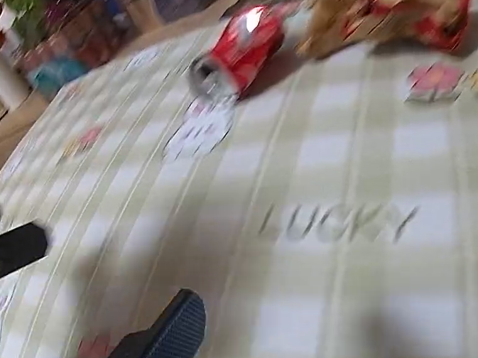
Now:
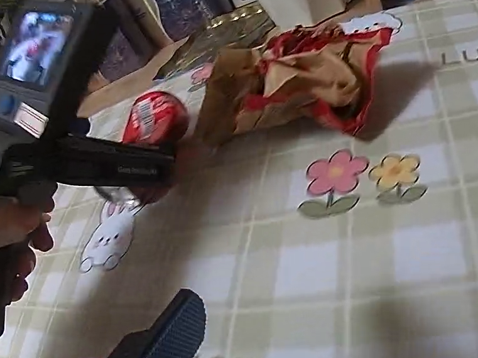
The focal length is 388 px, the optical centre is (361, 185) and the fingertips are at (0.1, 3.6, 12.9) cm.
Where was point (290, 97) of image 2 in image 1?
[405, 12]
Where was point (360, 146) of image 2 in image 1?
[454, 60]
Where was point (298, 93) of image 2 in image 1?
[412, 10]
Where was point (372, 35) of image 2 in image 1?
out of view
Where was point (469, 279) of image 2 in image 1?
out of view
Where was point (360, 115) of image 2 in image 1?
[457, 36]
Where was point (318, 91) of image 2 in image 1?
[426, 11]
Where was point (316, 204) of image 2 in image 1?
[419, 101]
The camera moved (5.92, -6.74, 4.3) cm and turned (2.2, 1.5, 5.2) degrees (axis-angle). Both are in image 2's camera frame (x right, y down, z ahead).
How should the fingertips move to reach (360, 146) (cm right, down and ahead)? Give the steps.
In image 1: (454, 60)
Lens distortion: too large to triangulate
Depth by eye: about 26.2 cm
Right of the camera = (x - centre x) * depth / focal length = (360 - 361) * 26.2 / 388 = -0.1 cm
Down from the camera = (y - centre y) * depth / focal length = (146 - 185) * 26.2 / 388 = -2.6 cm
Offset = (right, down, depth) - fingertips = (-0.1, -2.6, 26.2) - (0.1, 3.6, 12.9) = (-0.2, -6.2, 13.3) cm
Between the fingers? no
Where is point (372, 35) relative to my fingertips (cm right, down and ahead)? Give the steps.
In image 1: out of view, so can't triangulate
Depth by eye: about 25.6 cm
Right of the camera: about 0.8 cm
Down from the camera: about -10.5 cm
Offset = (right, down, depth) - fingertips = (0.8, -10.5, 25.6) - (0.1, 3.6, 12.9) = (0.7, -14.1, 12.7) cm
Between the fingers? no
